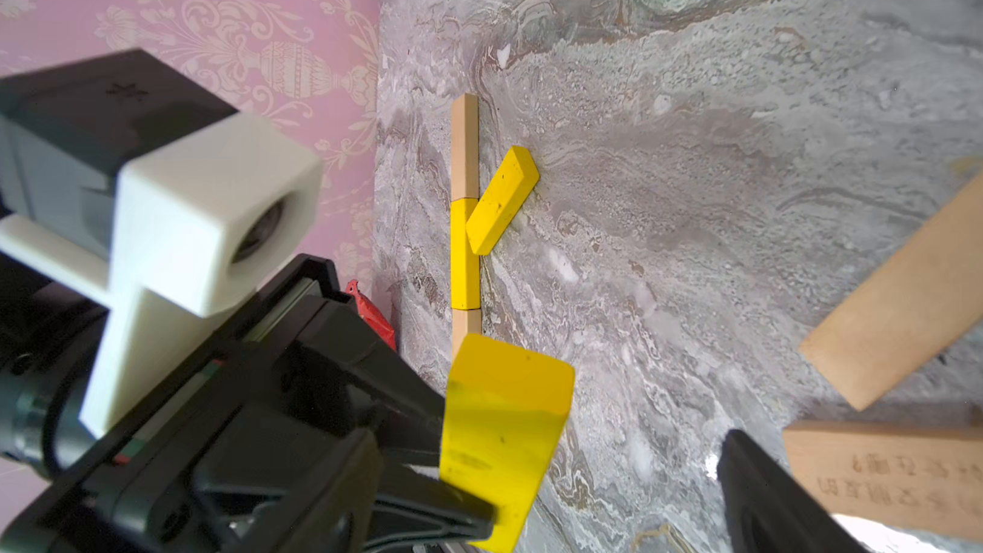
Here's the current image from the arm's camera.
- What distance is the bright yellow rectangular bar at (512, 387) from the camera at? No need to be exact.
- Roughly 10 cm from the viewpoint.
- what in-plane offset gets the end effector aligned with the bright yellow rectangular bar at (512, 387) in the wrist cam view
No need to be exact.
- 1 cm to the left and 1 cm up.
